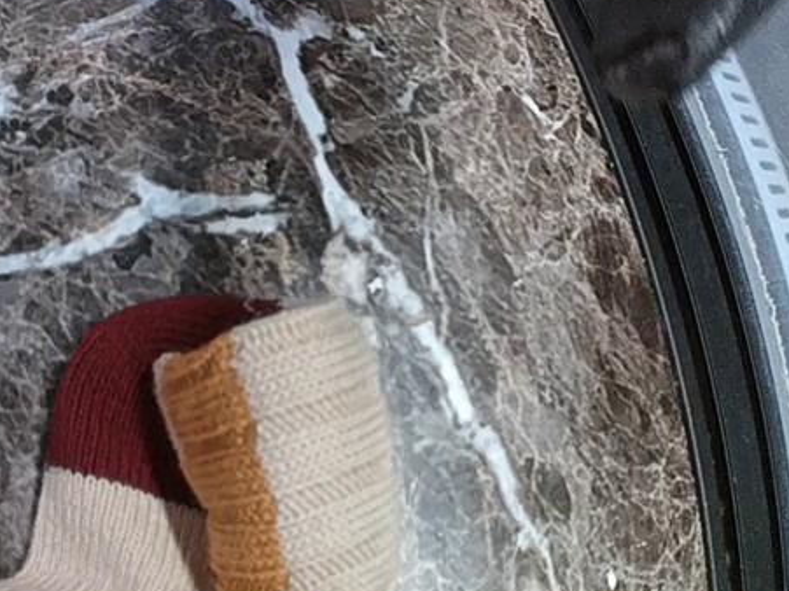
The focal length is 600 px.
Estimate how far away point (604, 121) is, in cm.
17.3
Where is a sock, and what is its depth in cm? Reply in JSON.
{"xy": [275, 413], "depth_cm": 8.2}
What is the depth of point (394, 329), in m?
0.129
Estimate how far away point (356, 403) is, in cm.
8.9
